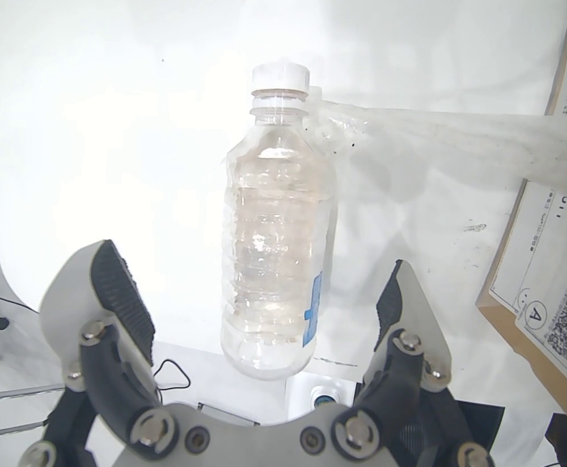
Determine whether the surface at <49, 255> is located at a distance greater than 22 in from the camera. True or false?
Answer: False
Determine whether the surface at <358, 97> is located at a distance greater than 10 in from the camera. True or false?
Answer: False
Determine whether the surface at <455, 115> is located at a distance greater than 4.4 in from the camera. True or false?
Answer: True
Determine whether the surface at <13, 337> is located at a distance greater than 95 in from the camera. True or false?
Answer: False
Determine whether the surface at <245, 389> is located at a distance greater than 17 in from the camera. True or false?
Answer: True
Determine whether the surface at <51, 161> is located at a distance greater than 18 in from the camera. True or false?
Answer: False
